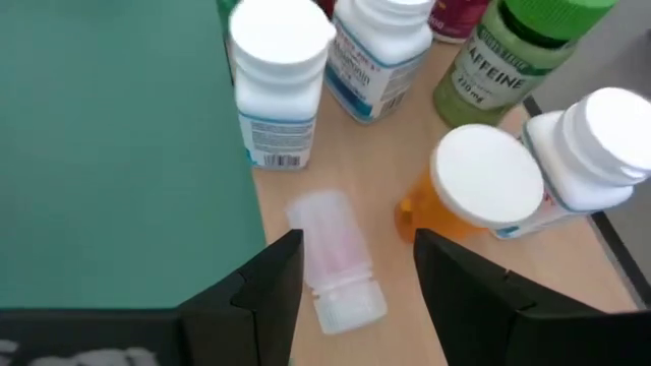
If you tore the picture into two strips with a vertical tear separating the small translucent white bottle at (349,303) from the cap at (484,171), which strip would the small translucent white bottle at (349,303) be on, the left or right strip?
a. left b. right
a

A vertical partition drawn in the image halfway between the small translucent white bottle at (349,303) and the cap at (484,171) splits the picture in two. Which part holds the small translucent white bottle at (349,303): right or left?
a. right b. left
b

